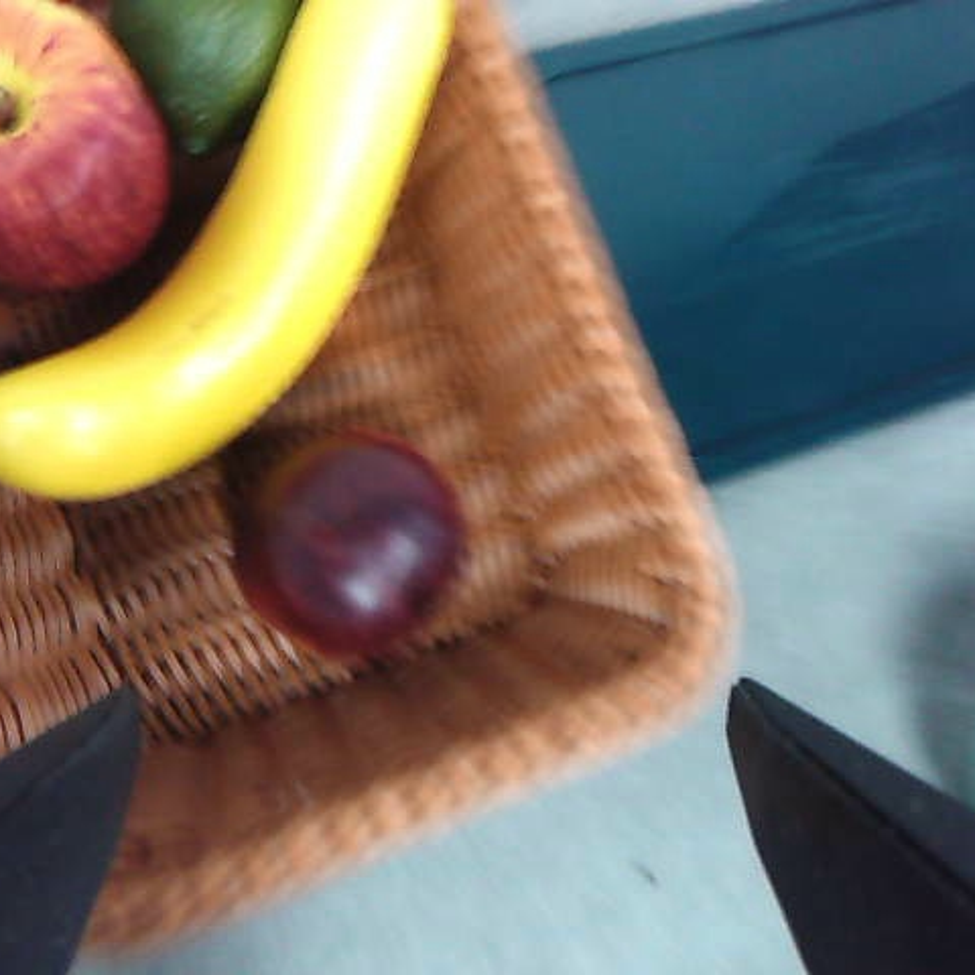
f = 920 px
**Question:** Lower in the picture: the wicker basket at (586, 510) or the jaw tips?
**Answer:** the jaw tips

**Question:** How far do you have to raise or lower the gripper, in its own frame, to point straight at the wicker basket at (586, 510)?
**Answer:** down 1.2 inches

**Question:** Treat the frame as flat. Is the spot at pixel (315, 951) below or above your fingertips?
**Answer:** below

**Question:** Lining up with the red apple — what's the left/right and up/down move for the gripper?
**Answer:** left 3.9 inches and up 2.8 inches

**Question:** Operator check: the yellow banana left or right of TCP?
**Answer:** left

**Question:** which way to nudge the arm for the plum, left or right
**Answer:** left

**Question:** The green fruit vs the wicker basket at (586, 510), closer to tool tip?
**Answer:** the wicker basket

